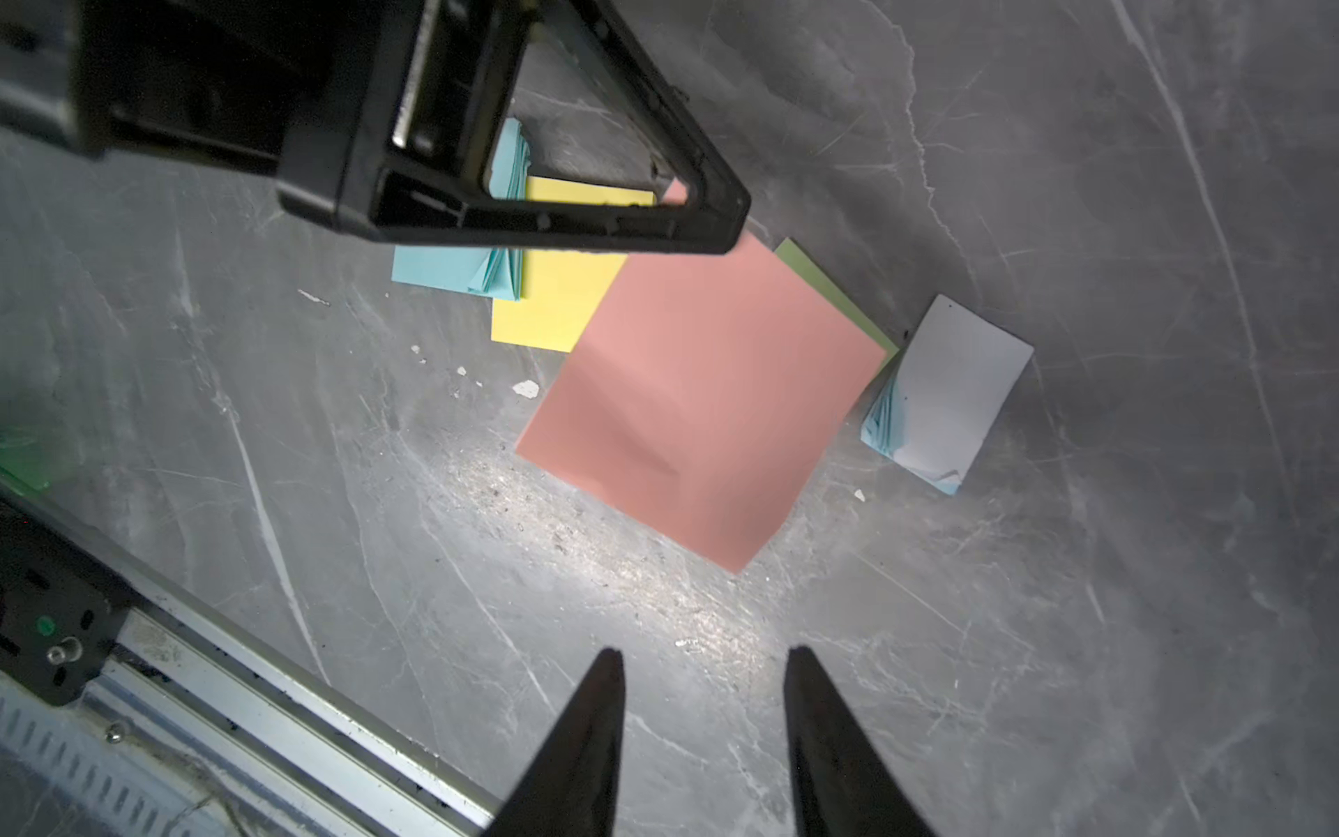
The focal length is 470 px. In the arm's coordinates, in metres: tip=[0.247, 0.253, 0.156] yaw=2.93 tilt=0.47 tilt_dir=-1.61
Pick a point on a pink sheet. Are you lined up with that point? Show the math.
Pink sheet: pixel (718, 370)
Going straight down, the gripper lands at: (717, 516)
Gap right in the picture ≈ 0.003 m
Gap up in the picture ≈ 0.060 m
Picture right, in the arm's axes = (cos(yaw), sin(yaw)) = (cos(2.93), sin(2.93)) = (-0.978, 0.210)
Picture up, in the arm's axes = (-sin(yaw), cos(yaw)) = (-0.210, -0.978)
Move = gap right × picture right + gap up × picture up = 0.003 × (-0.978, 0.210) + 0.060 × (-0.210, -0.978) = (-0.016, -0.058) m
New position = tip + move = (0.247, 0.253) + (-0.016, -0.058) = (0.231, 0.195) m
Length of the move = √((-0.016)² + (-0.058)²) = 0.060 m
Lined up (within 0.02 m)? 0.060 ≥ 0.02, so no
